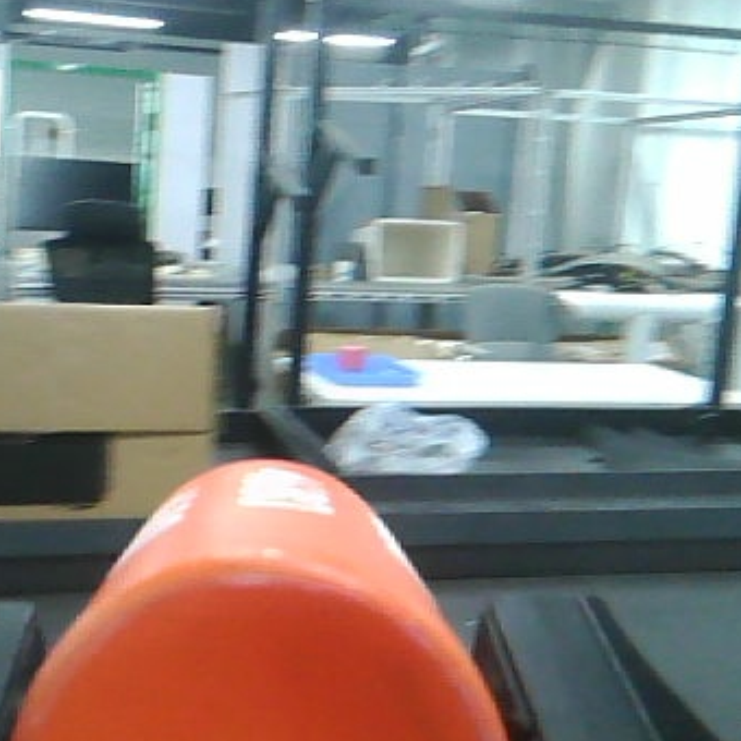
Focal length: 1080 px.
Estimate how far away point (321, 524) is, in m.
0.112
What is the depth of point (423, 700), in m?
0.093
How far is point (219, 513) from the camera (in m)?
0.115
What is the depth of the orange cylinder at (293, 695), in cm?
9.6
